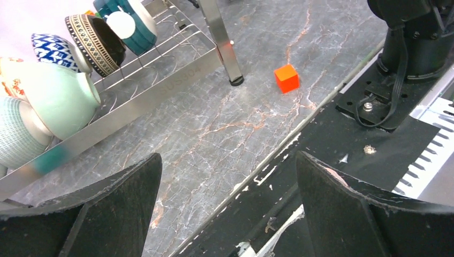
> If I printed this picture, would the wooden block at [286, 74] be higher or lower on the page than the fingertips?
higher
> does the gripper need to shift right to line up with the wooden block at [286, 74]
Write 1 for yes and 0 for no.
1
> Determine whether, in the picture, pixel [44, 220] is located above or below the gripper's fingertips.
below
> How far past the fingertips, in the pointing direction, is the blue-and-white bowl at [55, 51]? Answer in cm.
around 25.5 cm
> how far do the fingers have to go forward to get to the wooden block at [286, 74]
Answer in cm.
around 17.5 cm
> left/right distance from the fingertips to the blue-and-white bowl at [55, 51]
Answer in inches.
left: 11.0 in
